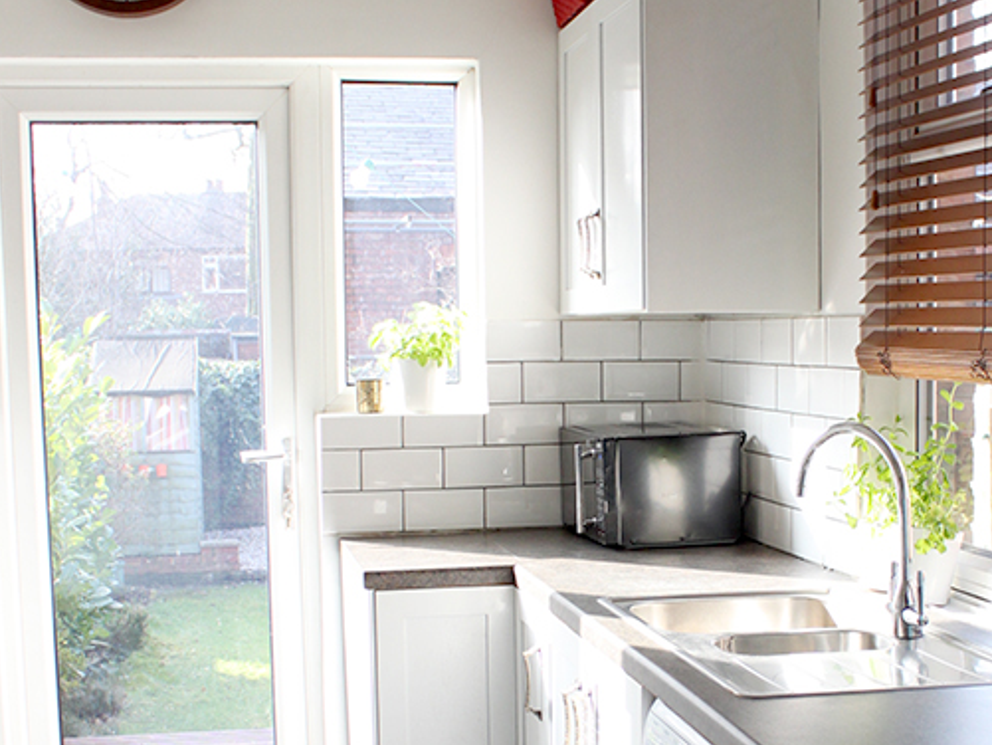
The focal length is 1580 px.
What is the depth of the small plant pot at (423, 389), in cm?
383.0
